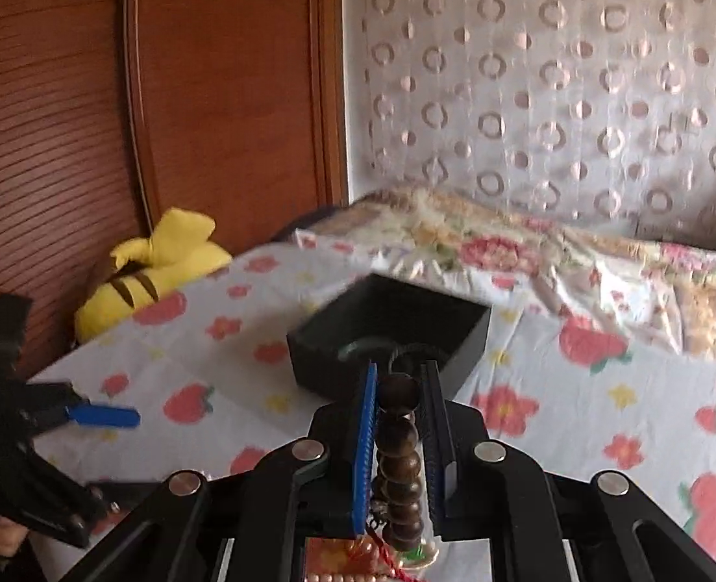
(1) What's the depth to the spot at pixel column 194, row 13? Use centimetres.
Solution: The spot at pixel column 194, row 13 lies at roughly 78.6 centimetres from the camera.
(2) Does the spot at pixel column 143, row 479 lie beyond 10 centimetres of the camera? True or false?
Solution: true
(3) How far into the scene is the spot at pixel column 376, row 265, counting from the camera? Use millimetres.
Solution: The spot at pixel column 376, row 265 appears at a camera distance of 1067 millimetres.
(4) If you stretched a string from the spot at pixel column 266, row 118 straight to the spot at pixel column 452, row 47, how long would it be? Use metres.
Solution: The vector from the spot at pixel column 266, row 118 to the spot at pixel column 452, row 47 has a length of 1.242 metres.
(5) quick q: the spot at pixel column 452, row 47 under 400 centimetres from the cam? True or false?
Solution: true
